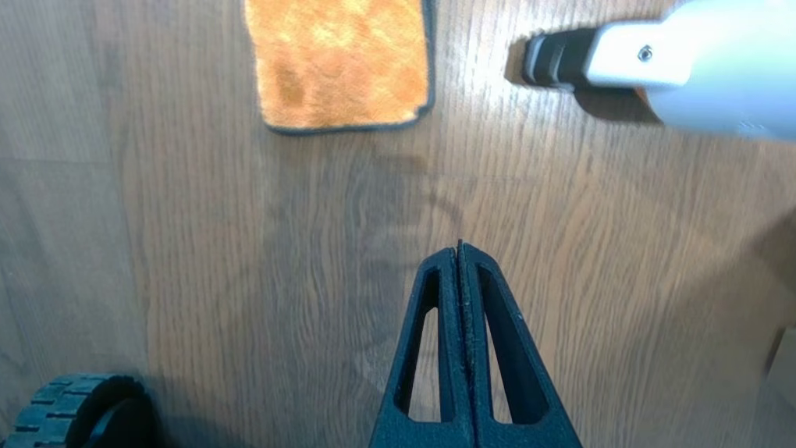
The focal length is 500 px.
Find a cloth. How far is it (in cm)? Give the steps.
Pixel: (339, 62)
Endpoints: (254, 66), (431, 66)
Size in the image = 431 - 254 = 177 px
Physical size ~ 14.1 cm
Distance = focal length * physical size / size in the image = 500 * 14.1 / 177 = 39.8 cm
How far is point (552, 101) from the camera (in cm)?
40.1
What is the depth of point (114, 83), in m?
0.410
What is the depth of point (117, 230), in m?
0.457
